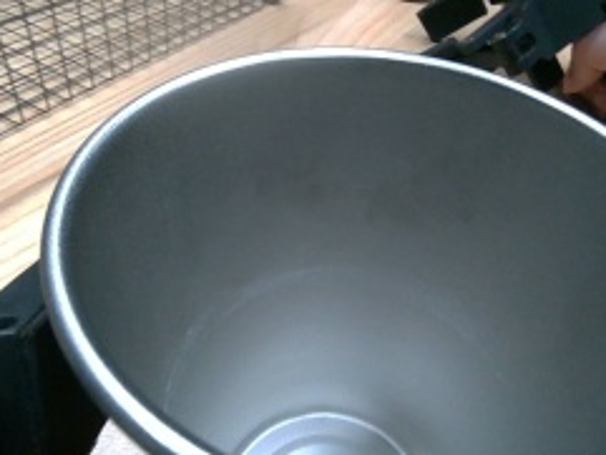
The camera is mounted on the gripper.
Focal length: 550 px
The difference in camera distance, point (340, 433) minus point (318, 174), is 34 mm.
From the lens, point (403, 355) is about 133 mm away.
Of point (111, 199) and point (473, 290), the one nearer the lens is point (111, 199).
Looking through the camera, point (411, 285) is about 125 mm away.
